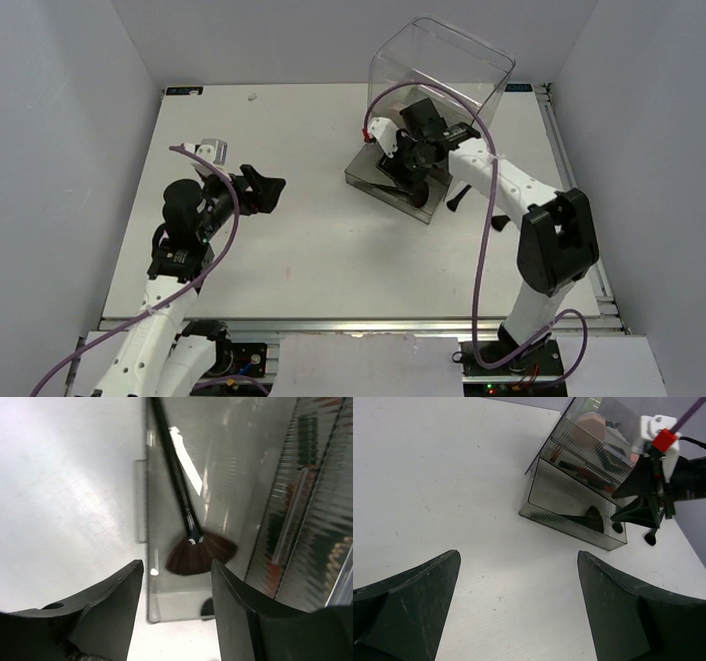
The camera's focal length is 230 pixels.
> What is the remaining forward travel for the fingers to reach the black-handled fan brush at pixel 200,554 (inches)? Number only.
2.8
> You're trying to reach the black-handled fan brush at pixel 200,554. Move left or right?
right
